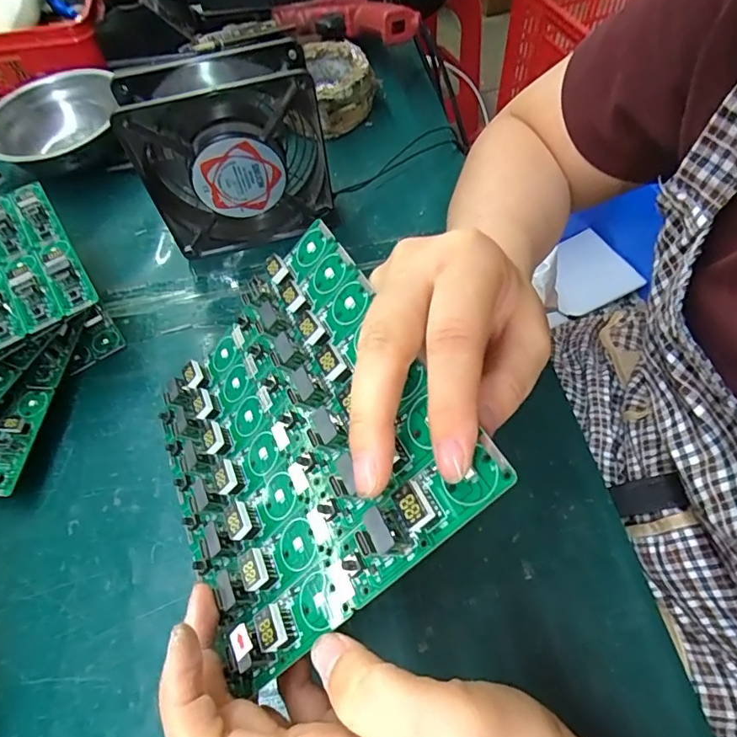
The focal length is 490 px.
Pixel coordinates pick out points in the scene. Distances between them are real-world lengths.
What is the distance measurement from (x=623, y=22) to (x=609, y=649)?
1.049 ft

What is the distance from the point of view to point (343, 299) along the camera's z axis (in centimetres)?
20.3

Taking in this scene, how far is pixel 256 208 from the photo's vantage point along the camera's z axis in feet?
1.155

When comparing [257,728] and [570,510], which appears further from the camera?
[570,510]

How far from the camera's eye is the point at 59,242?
31.3 centimetres

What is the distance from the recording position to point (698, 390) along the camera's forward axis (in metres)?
0.239

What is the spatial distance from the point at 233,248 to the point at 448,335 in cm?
27.4

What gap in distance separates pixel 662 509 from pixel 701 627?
0.256ft

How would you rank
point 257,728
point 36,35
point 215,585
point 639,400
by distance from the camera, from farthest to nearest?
point 36,35, point 639,400, point 215,585, point 257,728

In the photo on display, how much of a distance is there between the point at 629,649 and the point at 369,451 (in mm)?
189

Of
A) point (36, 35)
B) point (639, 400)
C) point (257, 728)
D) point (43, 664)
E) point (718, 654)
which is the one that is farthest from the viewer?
point (36, 35)

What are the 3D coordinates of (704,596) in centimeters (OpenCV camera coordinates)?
(21.2, 14.4, 31.2)

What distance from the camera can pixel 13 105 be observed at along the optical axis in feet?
1.394

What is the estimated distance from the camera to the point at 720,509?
23.3 centimetres

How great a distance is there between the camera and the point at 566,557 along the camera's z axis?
259mm

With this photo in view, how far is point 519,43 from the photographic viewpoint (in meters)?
1.320

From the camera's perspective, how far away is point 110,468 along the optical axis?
29.8 cm

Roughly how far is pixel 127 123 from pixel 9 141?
0.727 feet

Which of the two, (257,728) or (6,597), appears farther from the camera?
(6,597)

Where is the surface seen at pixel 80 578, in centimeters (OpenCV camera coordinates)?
(-15.9, 11.6, 26.6)

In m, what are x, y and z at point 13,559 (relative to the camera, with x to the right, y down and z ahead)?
(-0.200, 0.108, 0.271)

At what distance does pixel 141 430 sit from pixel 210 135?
0.189m

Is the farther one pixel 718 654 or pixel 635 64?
pixel 718 654
